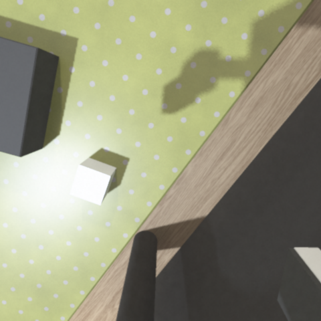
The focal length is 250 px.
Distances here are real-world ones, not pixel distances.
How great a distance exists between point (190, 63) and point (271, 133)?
734 mm

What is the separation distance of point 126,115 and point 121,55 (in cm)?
4.7

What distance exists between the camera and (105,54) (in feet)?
0.650

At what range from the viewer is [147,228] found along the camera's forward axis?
932 mm

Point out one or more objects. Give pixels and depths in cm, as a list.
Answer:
- cube (92, 180): 19.5 cm

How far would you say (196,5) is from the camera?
0.623 ft

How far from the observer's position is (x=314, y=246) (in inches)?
17.76

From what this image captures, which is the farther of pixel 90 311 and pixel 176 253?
pixel 90 311

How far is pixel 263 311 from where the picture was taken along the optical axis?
46.0 centimetres

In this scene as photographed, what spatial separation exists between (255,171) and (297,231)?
1.046 ft

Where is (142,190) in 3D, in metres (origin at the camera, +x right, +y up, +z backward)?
(-0.016, -0.026, -0.223)

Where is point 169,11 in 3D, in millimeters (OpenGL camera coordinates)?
(7, 112, -191)

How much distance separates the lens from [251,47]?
196 millimetres

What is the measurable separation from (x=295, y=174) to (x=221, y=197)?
317mm

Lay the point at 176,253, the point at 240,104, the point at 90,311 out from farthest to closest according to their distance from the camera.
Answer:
the point at 90,311
the point at 176,253
the point at 240,104

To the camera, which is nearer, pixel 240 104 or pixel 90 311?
pixel 240 104

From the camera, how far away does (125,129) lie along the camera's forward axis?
8.32 inches

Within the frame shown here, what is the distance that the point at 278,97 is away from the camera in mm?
822
